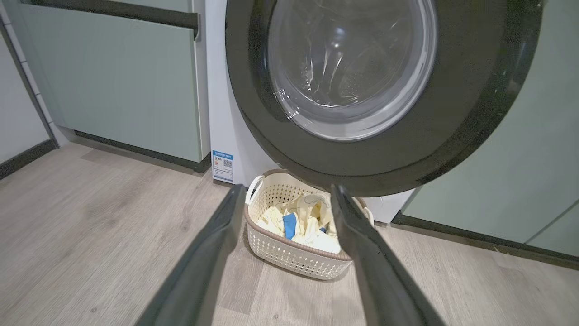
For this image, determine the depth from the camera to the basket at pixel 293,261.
About 0.508 m.

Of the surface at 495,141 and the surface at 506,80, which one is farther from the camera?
The surface at 495,141.

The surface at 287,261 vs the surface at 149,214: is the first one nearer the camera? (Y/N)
Y.

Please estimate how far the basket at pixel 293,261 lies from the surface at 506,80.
About 0.485 m.

